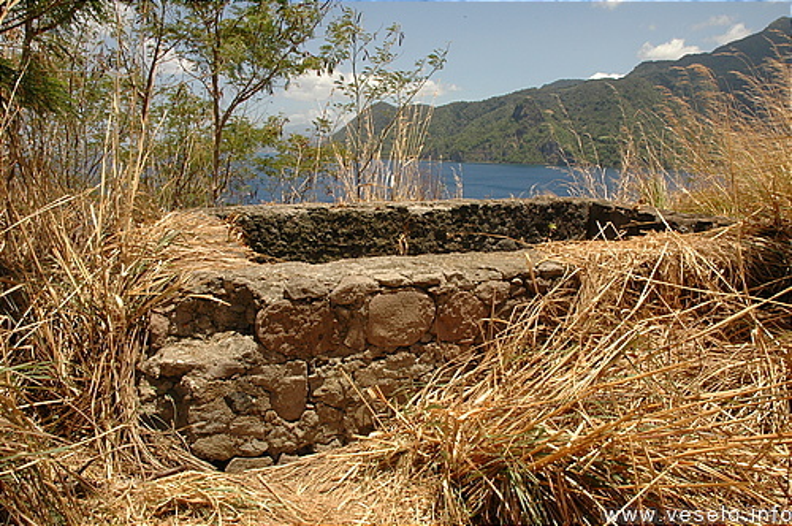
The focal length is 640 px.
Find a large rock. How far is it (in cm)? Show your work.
Position in the image: (297, 328)
Endpoints: (255, 327), (335, 330)
Size in the image = √((335 − 255)² + (330 − 327)²) = 80 px
Real size ≈ 35.9 cm
Distance from the camera = focal length × real size ÷ size in the image = 640 × 35.9 ÷ 80 = 287.2 cm
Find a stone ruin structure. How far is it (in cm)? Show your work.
Position in the image: (349, 312)
Endpoints: (144, 403), (719, 222)
Size in the image = √((719 − 144)² + (403 − 222)²) = 603 px
Real size ≈ 282.6 cm
Distance from the camera = focal length × real size ÷ size in the image = 640 × 282.6 ÷ 603 = 299.9 cm
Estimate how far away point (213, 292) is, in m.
2.889
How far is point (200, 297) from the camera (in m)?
2.854
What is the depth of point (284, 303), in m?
2.854
